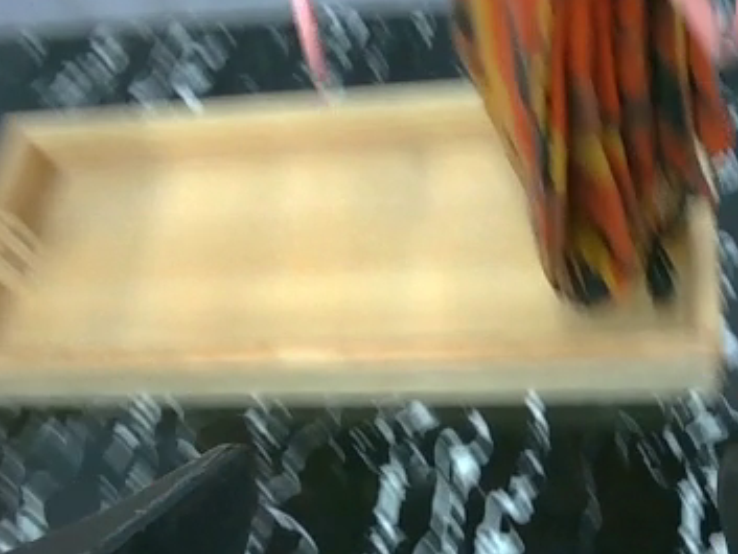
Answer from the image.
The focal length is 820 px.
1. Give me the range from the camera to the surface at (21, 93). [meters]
~0.852m
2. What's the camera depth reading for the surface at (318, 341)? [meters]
~0.543m
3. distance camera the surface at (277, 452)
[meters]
~0.563m
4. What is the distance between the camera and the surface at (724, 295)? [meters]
~0.533m
